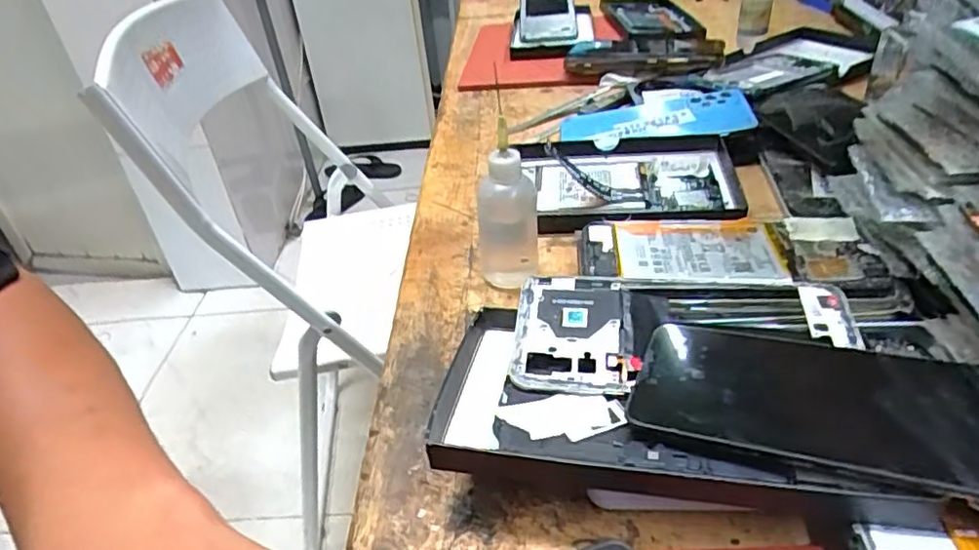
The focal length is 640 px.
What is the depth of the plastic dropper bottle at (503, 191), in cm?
39.6
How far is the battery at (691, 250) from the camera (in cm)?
37.3
